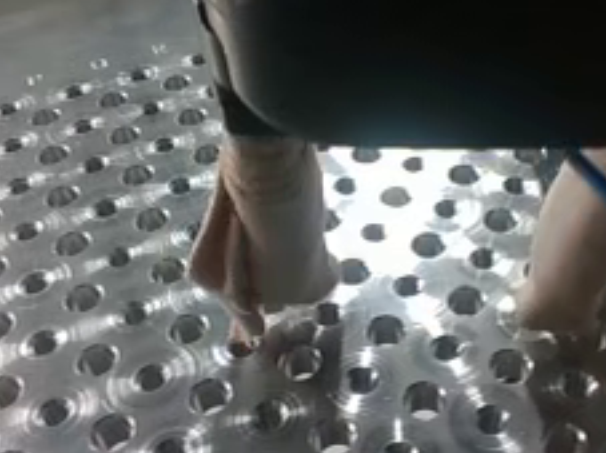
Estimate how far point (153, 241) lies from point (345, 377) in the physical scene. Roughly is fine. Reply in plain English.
Approximately 67 mm.

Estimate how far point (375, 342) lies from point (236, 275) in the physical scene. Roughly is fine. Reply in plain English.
Approximately 42 mm.

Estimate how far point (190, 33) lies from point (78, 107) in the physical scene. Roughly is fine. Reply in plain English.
Approximately 50 mm.

